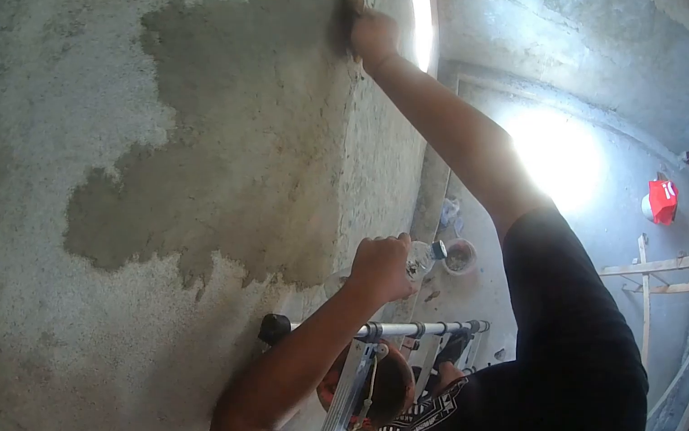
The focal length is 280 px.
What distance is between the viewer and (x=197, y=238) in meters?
0.225

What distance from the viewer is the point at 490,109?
2.300 meters

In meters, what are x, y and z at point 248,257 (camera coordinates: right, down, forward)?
(-0.111, 0.049, 0.310)

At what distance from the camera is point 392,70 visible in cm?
32.2

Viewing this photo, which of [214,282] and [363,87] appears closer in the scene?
[214,282]

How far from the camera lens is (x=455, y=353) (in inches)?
43.07

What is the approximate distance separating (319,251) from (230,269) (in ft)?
0.821

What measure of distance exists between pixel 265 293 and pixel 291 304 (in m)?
0.105

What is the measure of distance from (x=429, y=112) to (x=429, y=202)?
1.809 m

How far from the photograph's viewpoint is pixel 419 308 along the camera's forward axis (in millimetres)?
1935

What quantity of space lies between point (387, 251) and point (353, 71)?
1.095 ft

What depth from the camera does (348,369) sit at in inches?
21.68

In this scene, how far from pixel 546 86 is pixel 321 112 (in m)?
2.642

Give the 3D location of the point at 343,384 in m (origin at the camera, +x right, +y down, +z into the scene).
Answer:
(0.002, 0.379, 0.543)

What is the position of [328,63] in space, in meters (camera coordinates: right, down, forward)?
(-0.022, -0.228, 0.374)

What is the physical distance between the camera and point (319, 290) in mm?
567

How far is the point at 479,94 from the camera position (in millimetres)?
2277

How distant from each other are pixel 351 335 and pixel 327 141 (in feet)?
0.968

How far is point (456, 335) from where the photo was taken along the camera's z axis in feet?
3.751
